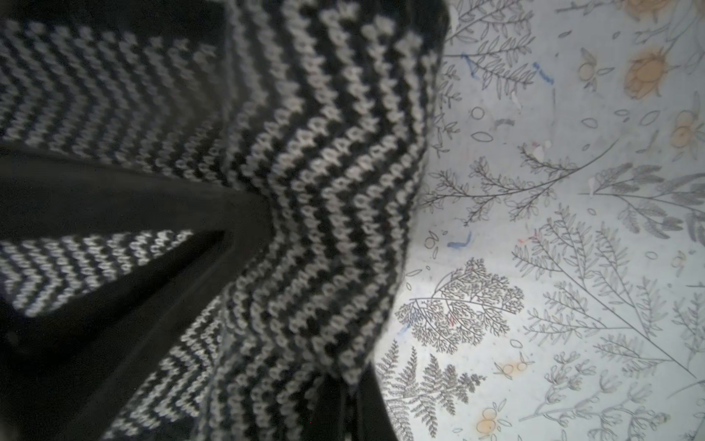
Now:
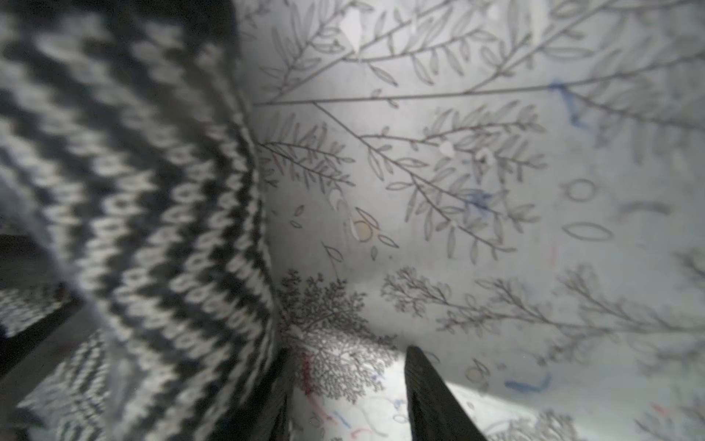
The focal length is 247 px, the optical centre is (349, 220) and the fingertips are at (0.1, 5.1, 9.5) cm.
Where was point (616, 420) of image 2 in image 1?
[503, 254]
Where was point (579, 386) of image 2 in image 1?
[485, 236]
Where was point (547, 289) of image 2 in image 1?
[466, 174]
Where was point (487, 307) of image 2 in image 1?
[435, 191]
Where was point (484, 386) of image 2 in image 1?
[436, 249]
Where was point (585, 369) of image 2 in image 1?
[487, 224]
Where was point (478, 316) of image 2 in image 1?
[431, 198]
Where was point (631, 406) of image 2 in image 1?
[508, 242]
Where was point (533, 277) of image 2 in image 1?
[458, 167]
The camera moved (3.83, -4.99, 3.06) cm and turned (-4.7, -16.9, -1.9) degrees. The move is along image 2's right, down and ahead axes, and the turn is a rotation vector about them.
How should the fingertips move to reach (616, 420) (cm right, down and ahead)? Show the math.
Same point in image 1: (503, 254)
Lens distortion: small
With the camera's turn undone = (503, 254) rotated by (4.7, 16.9, 1.9) degrees = (627, 248)
Disparity in y = 248 − 420 = -172 px
Pixels from centre = 248 − 220 = 28 px
Depth = (focal length × move down − pixels from centre × move ahead) / disparity = (247 × (-4.99) − 28 × 3.06) / (-172) = (-1232.53 − 85.68) / (-172) = -1318.21 / (-172) = 7.7 cm
Right of the camera ≈ 8.3 cm
Down from the camera ≈ 5.8 cm
Offset = (right, down, depth) − fingertips = (8.3, 5.8, 7.7) − (0.1, 5.1, 9.5) = (8.2, 0.7, -1.8) cm
Between the fingers? no
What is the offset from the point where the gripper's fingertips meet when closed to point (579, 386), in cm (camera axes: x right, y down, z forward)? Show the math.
Same point in image 1: (485, 236)
Lens distortion: small
With the camera's turn undone = (485, 236) rotated by (4.7, 16.9, 1.9) degrees = (601, 224)
Disparity in y = 224 − 386 = -162 px
Pixels from centre = 224 − 220 = 4 px
Depth = (focal length × move down − pixels from centre × move ahead) / disparity = (247 × (-4.99) − 4 × 3.06) / (-162) = (-1232.53 − 12.24) / (-162) = -1244.77 / (-162) = 7.7 cm
Right of the camera ≈ 7.1 cm
Down from the camera ≈ 4.8 cm
Offset = (right, down, depth) − fingertips = (7.1, 4.8, 7.7) − (0.1, 5.1, 9.5) = (7.0, -0.3, -1.8) cm
Between the fingers? no
